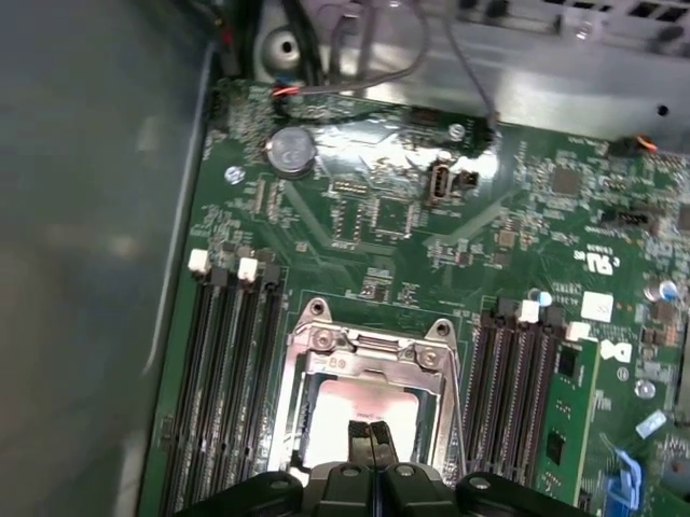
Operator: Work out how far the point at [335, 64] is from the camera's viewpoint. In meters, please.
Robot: 0.208 m
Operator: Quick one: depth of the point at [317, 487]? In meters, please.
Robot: 0.102 m
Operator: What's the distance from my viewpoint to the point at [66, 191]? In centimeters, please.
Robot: 11.1 cm
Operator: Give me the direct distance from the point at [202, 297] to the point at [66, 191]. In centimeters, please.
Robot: 8.1 cm
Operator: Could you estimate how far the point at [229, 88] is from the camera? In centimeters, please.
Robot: 19.1 cm
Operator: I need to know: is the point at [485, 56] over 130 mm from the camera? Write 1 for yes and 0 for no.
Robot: 1
